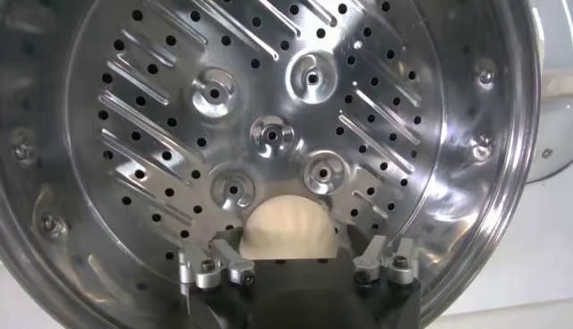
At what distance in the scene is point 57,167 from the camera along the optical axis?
8.21 inches

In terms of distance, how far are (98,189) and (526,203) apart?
564 millimetres

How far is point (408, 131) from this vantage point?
252 millimetres

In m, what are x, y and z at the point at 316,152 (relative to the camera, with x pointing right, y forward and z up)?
(0.022, 0.248, 0.013)

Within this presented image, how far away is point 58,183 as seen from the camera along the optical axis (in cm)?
20.8

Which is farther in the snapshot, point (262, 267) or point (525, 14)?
point (525, 14)

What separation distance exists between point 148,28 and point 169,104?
0.057 m

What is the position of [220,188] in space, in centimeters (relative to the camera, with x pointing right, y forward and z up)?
(-5.7, 24.4, -1.7)

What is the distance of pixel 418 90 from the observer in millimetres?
247

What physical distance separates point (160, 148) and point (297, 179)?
11.3cm

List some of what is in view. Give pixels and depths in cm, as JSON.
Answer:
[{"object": "baozi", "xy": [288, 228], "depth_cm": 23.5}, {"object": "perforated tray", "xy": [269, 98], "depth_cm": 23.9}]

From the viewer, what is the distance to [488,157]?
0.229 m

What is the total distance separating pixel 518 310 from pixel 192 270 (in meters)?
0.578

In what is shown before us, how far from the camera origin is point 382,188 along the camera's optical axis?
0.839 feet

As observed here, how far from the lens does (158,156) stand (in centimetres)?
23.5

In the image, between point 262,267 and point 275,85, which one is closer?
point 262,267

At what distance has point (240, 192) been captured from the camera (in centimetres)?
24.7

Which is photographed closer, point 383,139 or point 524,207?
point 383,139
